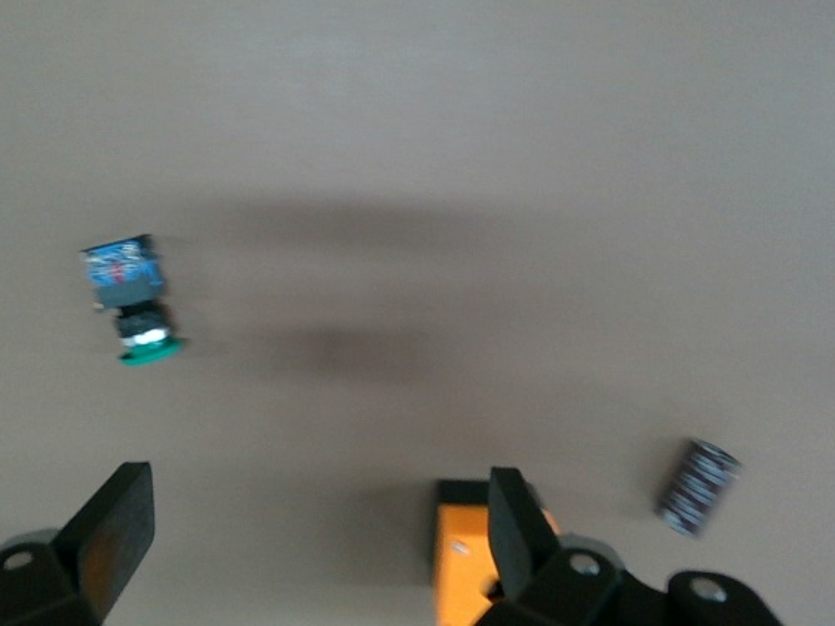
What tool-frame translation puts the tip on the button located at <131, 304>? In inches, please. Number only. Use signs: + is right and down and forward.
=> -5.1, -0.7, 7.5
